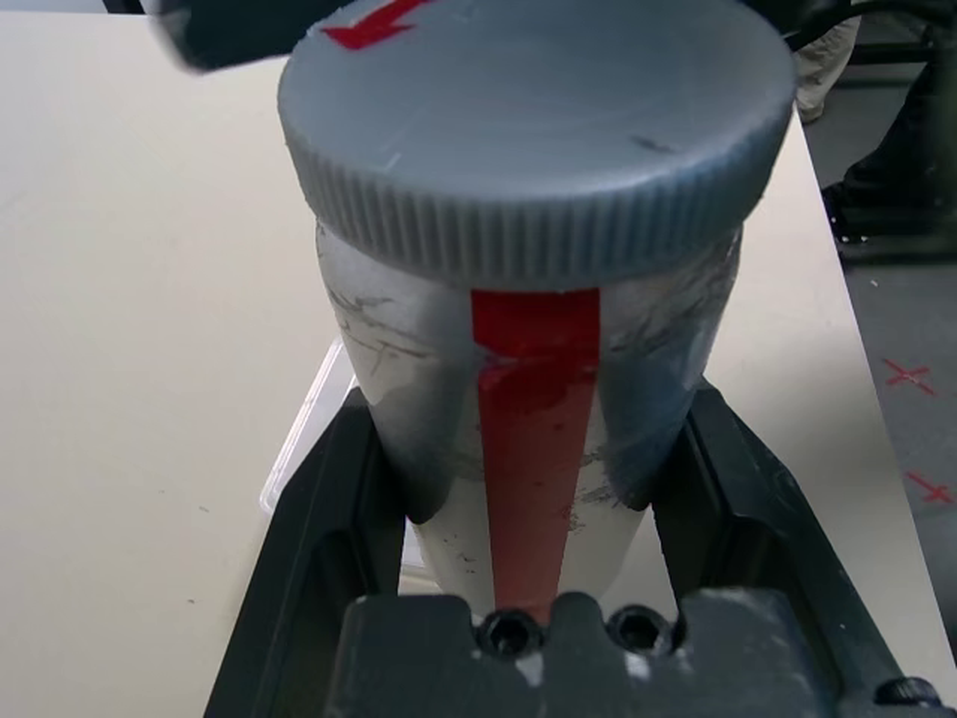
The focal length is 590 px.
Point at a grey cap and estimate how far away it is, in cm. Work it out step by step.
Position in the image: (483, 142)
Edge pixels: (289, 145), (779, 145)
Apparent size = 779 − 289 = 490 px
Physical size ≈ 4.6 cm
Distance from the camera = focal length × physical size / apparent size = 590 × 4.6 / 490 = 5.5 cm
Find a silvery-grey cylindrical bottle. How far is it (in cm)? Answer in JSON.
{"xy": [533, 175], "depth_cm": 4.9}
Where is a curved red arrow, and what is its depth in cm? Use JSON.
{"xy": [377, 26], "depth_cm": 6.4}
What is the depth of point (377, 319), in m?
0.066
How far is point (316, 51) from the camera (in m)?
0.062
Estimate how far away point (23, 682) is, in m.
0.213
